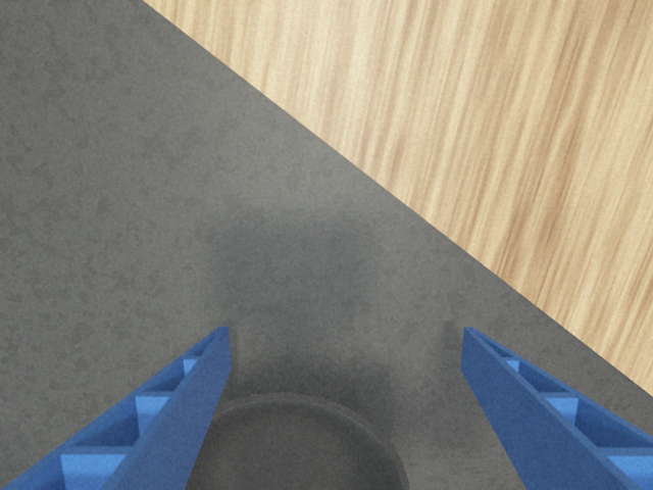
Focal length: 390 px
| left or right from the fingertips to the bowl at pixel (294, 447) | left |
| the spot at pixel (443, 72) sideways distance from gripper (millimeters; use signs: + is left) | -36 |
| Hand cam up/down from the gripper axis for the bowl | down |
| required lateral move for the spot at pixel (147, 287) | left |
